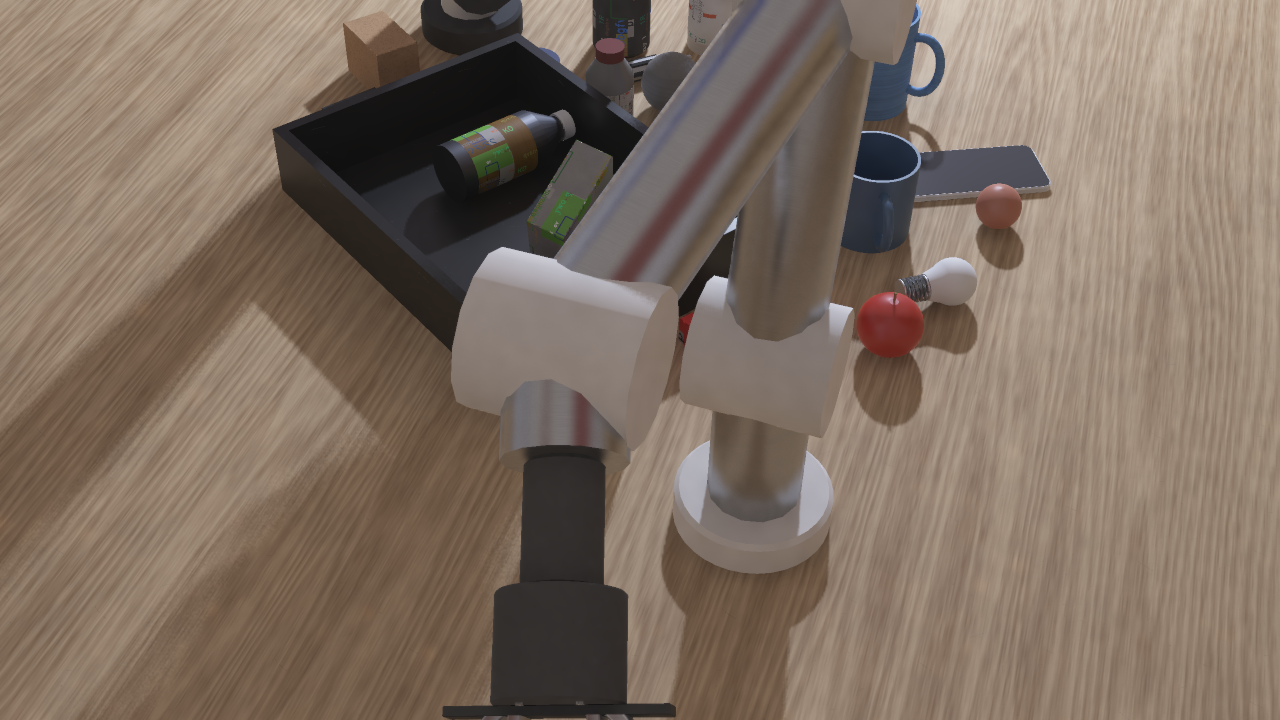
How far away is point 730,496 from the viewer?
4.014 ft

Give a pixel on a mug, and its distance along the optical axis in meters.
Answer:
[881, 201], 1.481 meters

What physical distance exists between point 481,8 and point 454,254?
376 millimetres

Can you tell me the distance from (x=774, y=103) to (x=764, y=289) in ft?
0.581

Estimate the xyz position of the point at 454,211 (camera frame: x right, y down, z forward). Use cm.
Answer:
(-18.7, -15.0, 156.9)

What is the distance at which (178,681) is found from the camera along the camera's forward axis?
115.3 cm

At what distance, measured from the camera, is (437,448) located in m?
1.332

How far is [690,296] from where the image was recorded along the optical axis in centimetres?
145.6

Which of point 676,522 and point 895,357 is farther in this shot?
point 895,357

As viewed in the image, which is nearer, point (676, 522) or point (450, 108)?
point (676, 522)

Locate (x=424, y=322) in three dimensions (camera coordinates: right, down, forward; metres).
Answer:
(-0.200, -0.035, 1.443)

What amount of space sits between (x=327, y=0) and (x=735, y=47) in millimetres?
1033

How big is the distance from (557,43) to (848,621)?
2.856ft

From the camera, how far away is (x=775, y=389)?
1.116 m

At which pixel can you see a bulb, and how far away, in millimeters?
[941,283], 1454 millimeters

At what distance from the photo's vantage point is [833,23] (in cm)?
98.1

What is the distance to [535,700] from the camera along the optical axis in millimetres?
833

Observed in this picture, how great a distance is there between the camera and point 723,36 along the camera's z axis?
3.210ft

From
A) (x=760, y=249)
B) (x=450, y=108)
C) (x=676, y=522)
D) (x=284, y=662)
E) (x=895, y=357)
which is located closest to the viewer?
(x=760, y=249)
